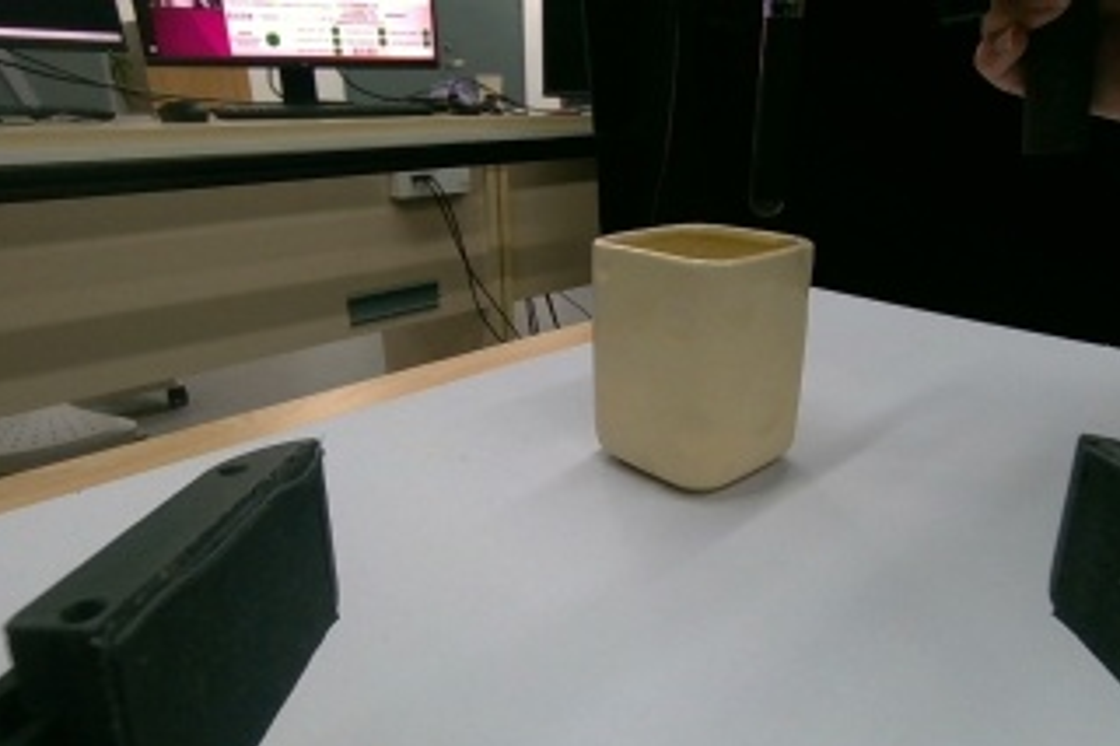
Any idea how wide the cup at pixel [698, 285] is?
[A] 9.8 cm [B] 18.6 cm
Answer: A
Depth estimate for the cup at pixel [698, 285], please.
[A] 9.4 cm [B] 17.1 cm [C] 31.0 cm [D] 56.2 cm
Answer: C
